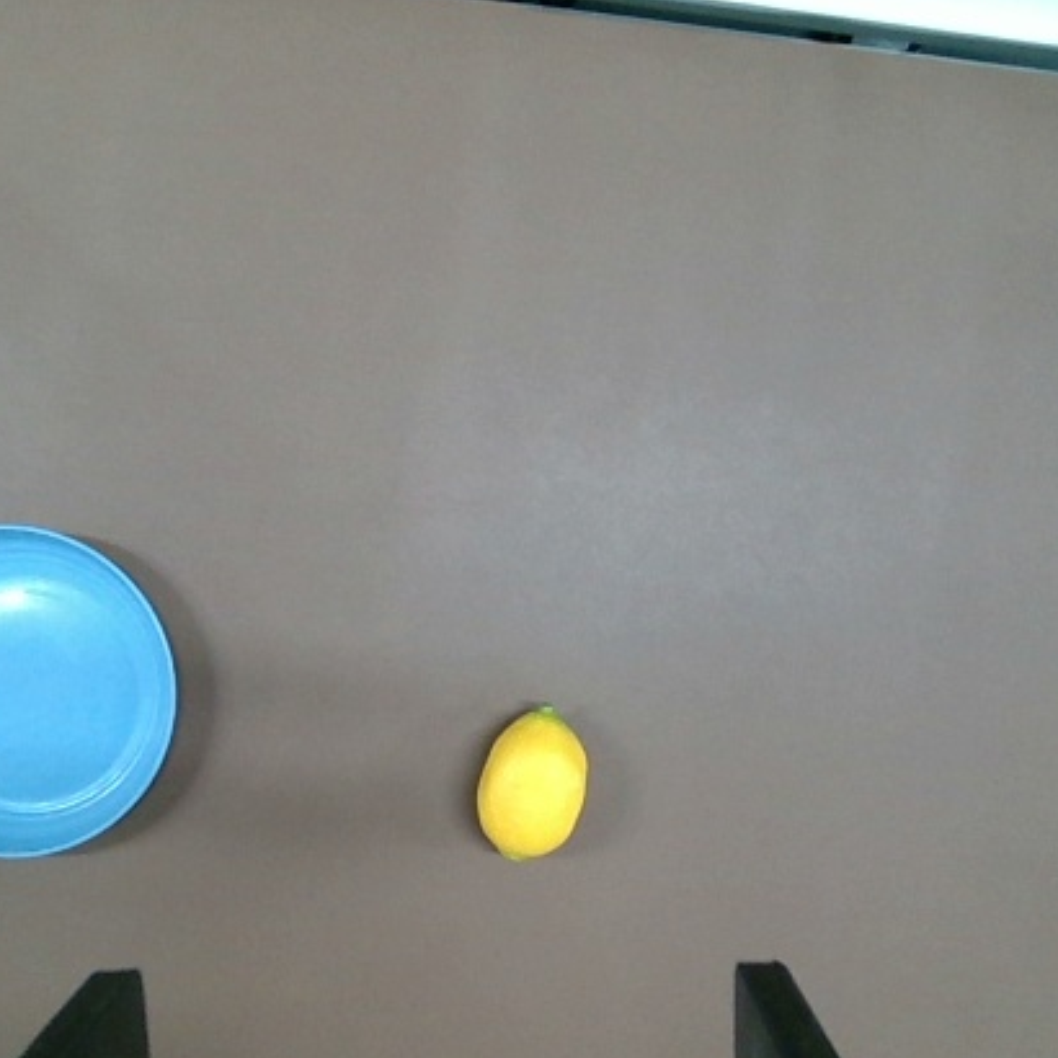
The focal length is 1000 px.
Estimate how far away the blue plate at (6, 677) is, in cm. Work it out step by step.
Real size ≈ 19.6 cm
Edge pixels: (9, 527), (9, 855)
Apparent size = 855 - 527 = 328 px
Depth = focal length · real size / apparent size = 1000 · 19.6 / 328 = 59.8 cm
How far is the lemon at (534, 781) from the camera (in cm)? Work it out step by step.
Real size ≈ 8.7 cm
Edge pixels: (509, 858), (557, 714)
Apparent size = √((557 - 509)² + (858 - 714)²) = 152 px
Depth = focal length · real size / apparent size = 1000 · 8.7 / 152 = 57.2 cm
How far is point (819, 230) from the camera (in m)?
0.61
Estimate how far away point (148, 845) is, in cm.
62.0
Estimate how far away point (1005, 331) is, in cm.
61.0
